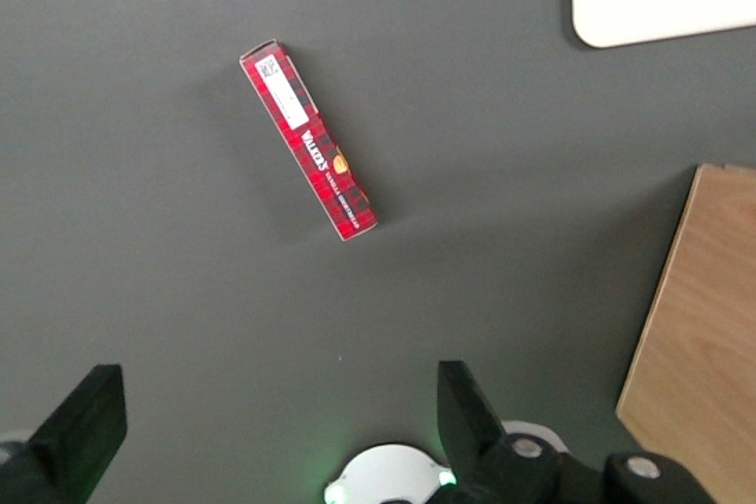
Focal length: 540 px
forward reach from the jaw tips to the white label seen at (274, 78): 382 millimetres
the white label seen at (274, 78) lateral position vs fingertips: left 26 millimetres
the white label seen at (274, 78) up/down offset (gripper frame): up 102 millimetres
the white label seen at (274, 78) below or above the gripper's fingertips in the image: above
